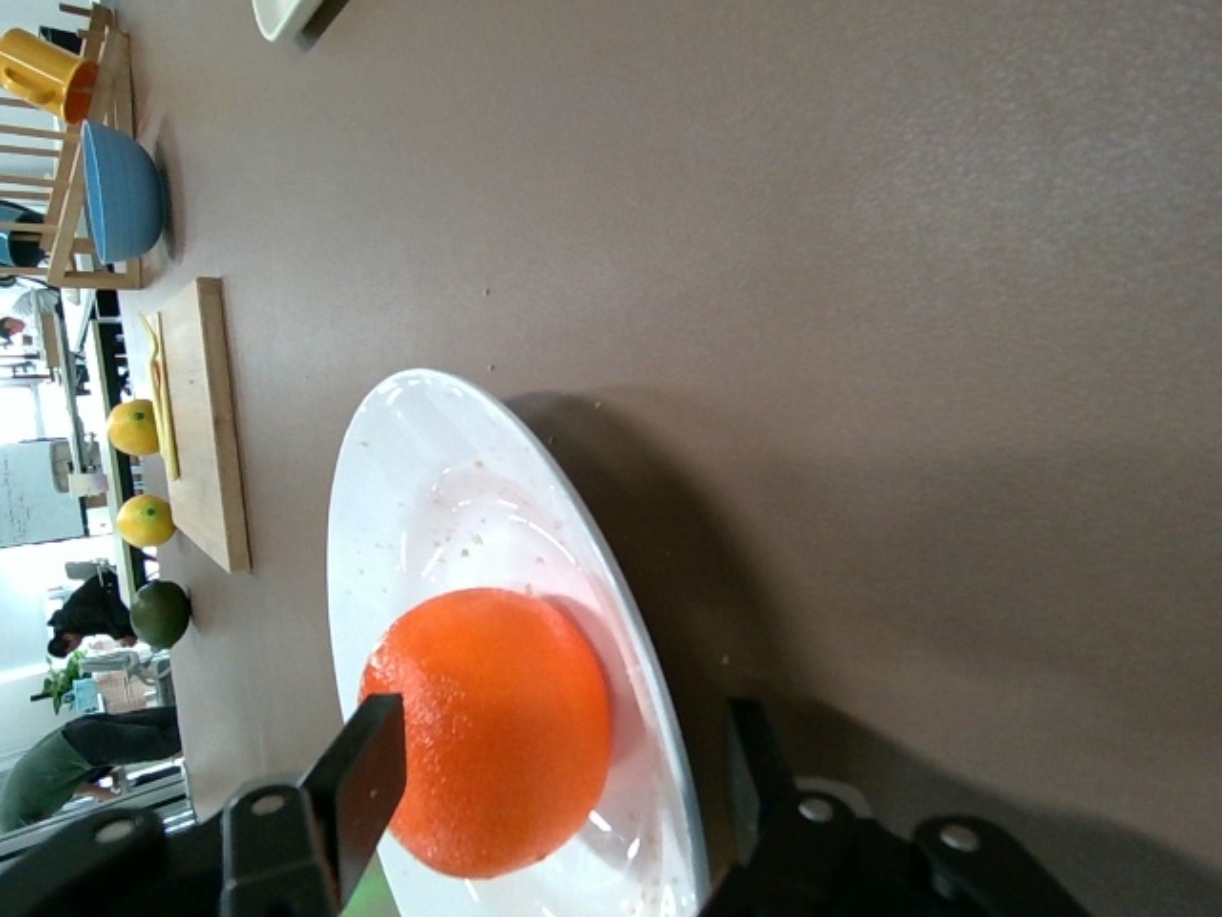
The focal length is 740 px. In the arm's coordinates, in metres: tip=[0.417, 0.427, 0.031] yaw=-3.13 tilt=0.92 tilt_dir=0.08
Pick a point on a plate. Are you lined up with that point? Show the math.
Plate: pixel (451, 497)
Going straight down, the gripper lands at: (697, 679)
Offset right in the image ≈ -0.107 m
Offset up in the image ≈ 0.031 m
Image right, in the arm's axes = (cos(yaw), sin(yaw)) = (cos(-3.13), sin(-3.13)) = (-1.000, -0.012)
Image up, in the arm's axes = (-sin(yaw), cos(yaw)) = (0.012, -1.000)
Move = offset right · image right + offset up · image up = -0.107 · (-1.000, -0.012) + 0.031 · (0.012, -1.000) = (0.107, -0.030) m
Goal = tip + move = (0.417, 0.427) + (0.107, -0.030) = (0.524, 0.397) m
Length of the move = √(0.107² + (-0.030)²) = 0.111 m
Lined up (within 0.02 m)? 0.111 ≥ 0.02, so no
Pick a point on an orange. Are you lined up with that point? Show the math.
Orange: pixel (493, 673)
Going straight down, the gripper lands at: (697, 679)
Offset right in the image ≈ -0.025 m
Offset up in the image ≈ 0.005 m
Image right, in the arm's axes = (cos(yaw), sin(yaw)) = (cos(-3.13), sin(-3.13)) = (-1.000, -0.012)
Image up, in the arm's axes = (-sin(yaw), cos(yaw)) = (0.012, -1.000)
Move = offset right · image right + offset up · image up = -0.025 · (-1.000, -0.012) + 0.005 · (0.012, -1.000) = (0.025, -0.005) m
Goal = tip + move = (0.417, 0.427) + (0.025, -0.005) = (0.442, 0.422) m
Length of the move = √(0.025² + (-0.005)²) = 0.025 m
Lined up (within 0.02 m)? 0.025 ≥ 0.02, so no
